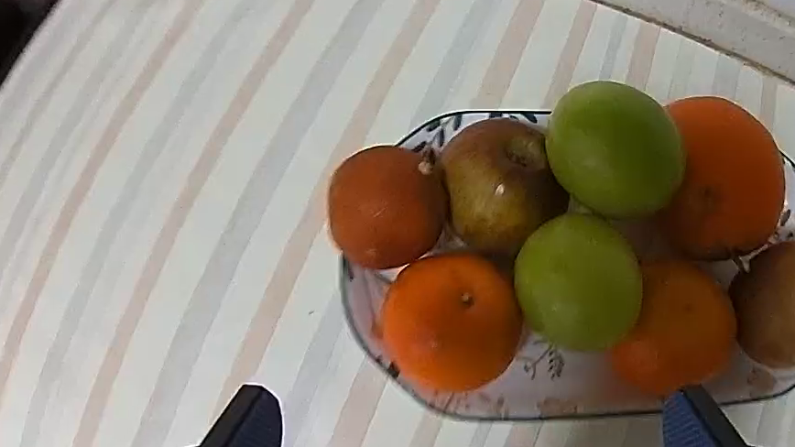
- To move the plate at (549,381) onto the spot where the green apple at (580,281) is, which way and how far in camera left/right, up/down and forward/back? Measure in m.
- Right 0.004 metres; up 0.053 metres; back 0.052 metres.
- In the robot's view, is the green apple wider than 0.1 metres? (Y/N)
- N.
